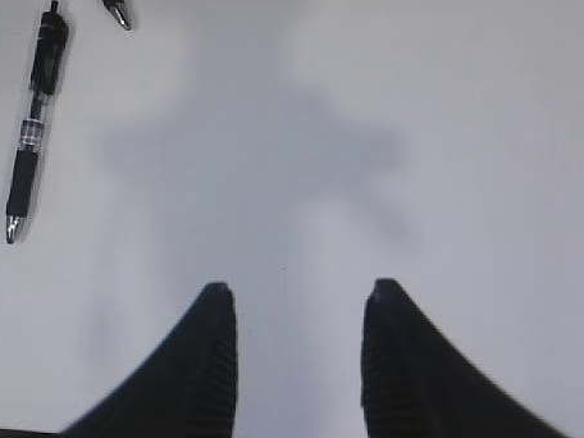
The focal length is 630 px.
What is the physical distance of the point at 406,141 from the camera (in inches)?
14.10

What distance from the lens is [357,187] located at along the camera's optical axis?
35.9 cm

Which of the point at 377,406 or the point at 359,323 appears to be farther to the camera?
the point at 359,323

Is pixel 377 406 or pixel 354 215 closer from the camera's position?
pixel 377 406

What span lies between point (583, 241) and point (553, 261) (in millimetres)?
20

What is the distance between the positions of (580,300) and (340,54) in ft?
0.63

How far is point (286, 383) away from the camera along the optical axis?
35.7 cm

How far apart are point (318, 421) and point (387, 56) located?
0.21 m

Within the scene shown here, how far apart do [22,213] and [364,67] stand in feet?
0.70

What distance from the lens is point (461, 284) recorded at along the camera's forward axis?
0.35 metres

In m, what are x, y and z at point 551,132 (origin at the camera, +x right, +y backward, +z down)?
(0.146, -0.351, -0.049)

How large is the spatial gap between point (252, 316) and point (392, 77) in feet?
0.52

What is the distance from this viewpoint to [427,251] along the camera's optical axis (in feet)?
1.16

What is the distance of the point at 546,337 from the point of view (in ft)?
1.13

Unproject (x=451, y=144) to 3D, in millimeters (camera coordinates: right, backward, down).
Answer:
(91, -356, -43)

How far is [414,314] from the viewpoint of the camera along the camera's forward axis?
0.333 ft

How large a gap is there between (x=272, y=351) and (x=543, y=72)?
221mm

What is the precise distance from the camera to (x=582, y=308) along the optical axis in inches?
13.58

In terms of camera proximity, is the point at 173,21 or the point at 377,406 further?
the point at 173,21

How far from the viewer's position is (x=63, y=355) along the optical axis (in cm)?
36.8

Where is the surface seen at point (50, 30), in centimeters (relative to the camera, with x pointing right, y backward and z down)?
(-14.5, -37.4, -11.3)
